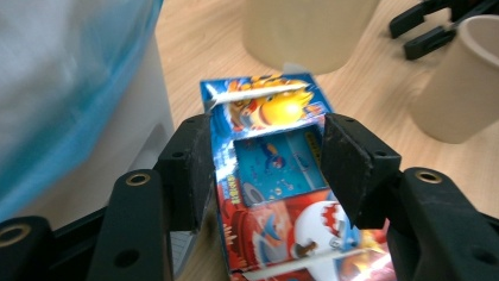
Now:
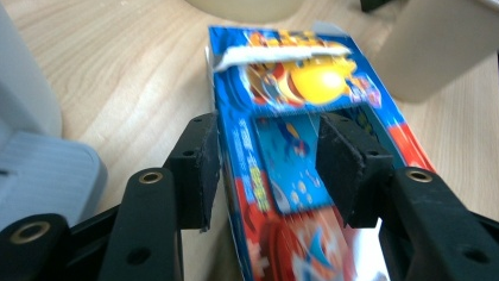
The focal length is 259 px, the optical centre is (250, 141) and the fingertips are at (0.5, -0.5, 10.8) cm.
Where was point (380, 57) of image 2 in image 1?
[421, 101]
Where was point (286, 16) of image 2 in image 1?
[338, 66]
